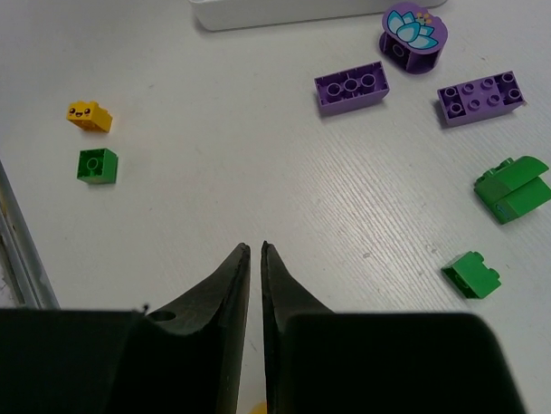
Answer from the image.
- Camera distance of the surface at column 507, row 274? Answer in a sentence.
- That's 289 mm.
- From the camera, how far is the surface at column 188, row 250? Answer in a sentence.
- The surface at column 188, row 250 sits about 347 mm away.
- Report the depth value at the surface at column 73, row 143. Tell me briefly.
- 405 mm or so.
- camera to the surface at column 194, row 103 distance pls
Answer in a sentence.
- I'd estimate 386 mm.
